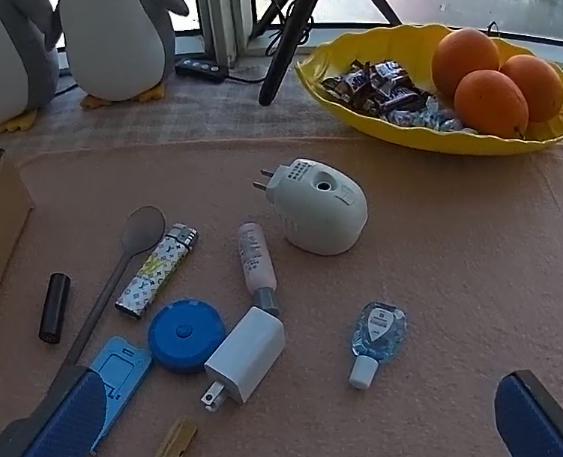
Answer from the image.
Estimate, in the real 3D scene, the distance from point (468, 100) to the blue round case at (182, 336). Reply in plain English. Answer: Around 0.308 m.
Please tell me the depth of the patterned lighter at (156, 270) as seen from the camera. Reply in plain English. Answer: The camera is 0.320 m from the patterned lighter at (156, 270).
Check whether the black cylinder at (55, 307) lies at a greater depth than the white charger at (244, 363). Yes or no? Answer: Yes
Guess how far the blue round case at (182, 336) is from the lens. Reply in plain English. Answer: 0.280 m, roughly.
For this image, determine the depth of point (468, 100). Reply in plain English. Answer: That's 0.379 m.
Would you say the sanitizer bottle at (375, 333) sits under 0.16 m away from the camera? Yes or no? Answer: No
